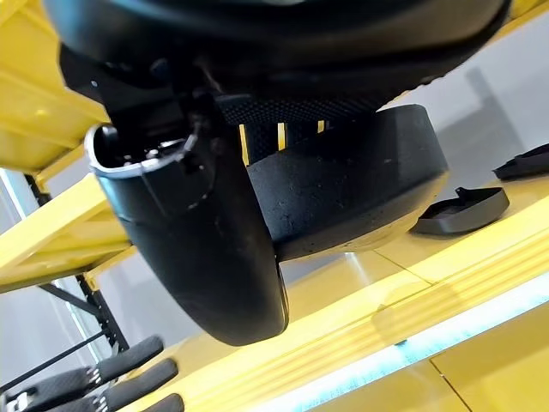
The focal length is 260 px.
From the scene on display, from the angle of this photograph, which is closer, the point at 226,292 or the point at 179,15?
the point at 179,15

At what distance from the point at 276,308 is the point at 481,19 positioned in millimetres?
86

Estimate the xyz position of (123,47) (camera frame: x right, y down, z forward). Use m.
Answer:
(-0.026, -0.029, 0.045)

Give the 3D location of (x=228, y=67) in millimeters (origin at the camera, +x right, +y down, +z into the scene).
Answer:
(-9, -28, 50)

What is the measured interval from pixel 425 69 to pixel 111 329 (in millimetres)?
1124

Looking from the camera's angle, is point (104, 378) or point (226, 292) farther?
point (104, 378)

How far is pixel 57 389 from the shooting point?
17.3 cm

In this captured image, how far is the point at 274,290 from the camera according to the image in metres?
0.079

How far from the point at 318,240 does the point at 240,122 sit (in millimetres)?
43

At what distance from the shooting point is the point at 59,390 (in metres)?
0.172

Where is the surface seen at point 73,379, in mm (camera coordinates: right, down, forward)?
(-140, 117, 179)

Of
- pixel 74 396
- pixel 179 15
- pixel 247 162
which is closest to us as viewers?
pixel 179 15

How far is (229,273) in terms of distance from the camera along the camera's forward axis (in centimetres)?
6.5

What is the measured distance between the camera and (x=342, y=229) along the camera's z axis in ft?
0.269

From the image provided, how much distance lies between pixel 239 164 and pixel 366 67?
3.4 centimetres

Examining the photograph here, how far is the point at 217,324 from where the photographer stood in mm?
77

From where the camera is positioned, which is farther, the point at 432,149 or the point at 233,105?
the point at 432,149

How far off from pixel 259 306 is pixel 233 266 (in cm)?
1.9

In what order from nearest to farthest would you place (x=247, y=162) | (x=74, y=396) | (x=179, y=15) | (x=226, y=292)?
(x=179, y=15) < (x=226, y=292) < (x=247, y=162) < (x=74, y=396)

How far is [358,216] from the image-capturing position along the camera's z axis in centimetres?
8.1

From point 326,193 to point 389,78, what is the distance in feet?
0.119

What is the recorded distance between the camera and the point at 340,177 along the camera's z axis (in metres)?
0.083

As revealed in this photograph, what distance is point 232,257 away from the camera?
0.063 m
